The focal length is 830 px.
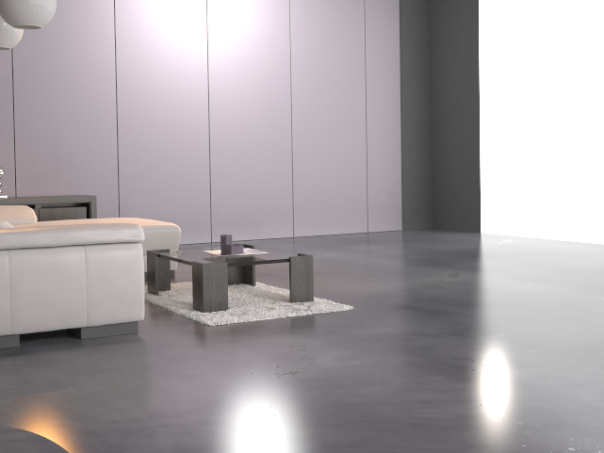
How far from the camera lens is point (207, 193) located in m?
8.79

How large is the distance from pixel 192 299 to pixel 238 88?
4.35 m

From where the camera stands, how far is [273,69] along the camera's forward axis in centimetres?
910

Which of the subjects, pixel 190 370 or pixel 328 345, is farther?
pixel 328 345

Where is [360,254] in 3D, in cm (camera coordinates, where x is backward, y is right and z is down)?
(-749, 52, 25)

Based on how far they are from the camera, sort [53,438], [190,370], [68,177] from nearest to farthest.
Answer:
[53,438] < [190,370] < [68,177]

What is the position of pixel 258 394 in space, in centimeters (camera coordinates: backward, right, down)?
(-299, -15, 59)

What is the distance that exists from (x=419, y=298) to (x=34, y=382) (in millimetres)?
2553

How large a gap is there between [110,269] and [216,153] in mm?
4931

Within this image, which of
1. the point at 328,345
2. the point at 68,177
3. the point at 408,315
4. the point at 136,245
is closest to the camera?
the point at 328,345

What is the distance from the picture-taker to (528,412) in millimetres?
2738

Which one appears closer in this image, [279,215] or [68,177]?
[68,177]

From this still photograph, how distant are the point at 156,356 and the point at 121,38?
536 cm

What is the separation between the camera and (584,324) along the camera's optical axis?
13.7 ft

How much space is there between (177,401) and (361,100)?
719cm

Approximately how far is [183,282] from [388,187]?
456 cm

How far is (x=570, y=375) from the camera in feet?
10.5

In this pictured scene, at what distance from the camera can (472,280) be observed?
578cm

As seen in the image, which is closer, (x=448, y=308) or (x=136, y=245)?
(x=136, y=245)

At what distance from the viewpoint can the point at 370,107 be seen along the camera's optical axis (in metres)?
9.76

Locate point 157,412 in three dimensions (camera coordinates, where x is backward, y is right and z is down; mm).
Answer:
(-2788, -479, 615)

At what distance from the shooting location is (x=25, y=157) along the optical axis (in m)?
7.84

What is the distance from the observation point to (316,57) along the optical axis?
9354 mm
